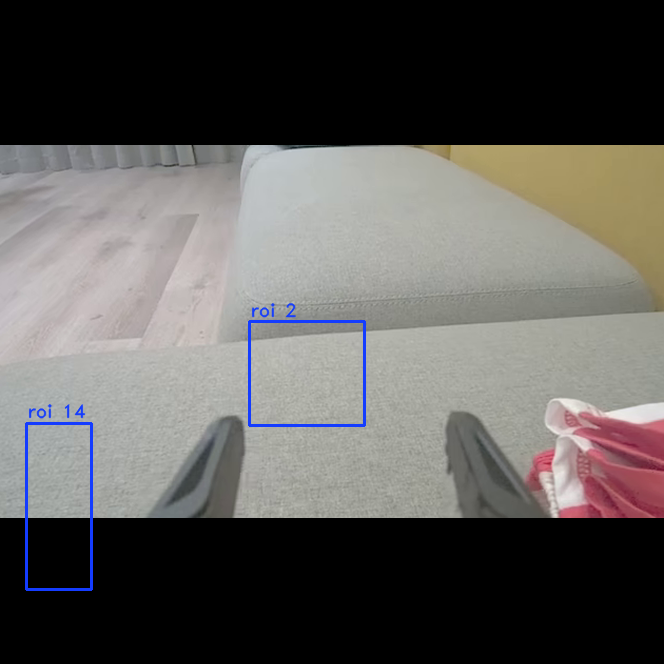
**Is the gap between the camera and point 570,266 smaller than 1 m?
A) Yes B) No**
A

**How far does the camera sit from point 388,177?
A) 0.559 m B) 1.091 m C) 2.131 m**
B

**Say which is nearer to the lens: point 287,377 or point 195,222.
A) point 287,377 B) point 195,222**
A

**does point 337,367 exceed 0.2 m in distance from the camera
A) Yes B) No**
A

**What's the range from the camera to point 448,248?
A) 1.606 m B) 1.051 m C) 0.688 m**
C

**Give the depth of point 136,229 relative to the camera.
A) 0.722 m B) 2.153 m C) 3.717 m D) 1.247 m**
B

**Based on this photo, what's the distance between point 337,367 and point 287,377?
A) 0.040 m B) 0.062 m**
A

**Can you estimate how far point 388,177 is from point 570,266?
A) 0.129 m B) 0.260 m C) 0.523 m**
C

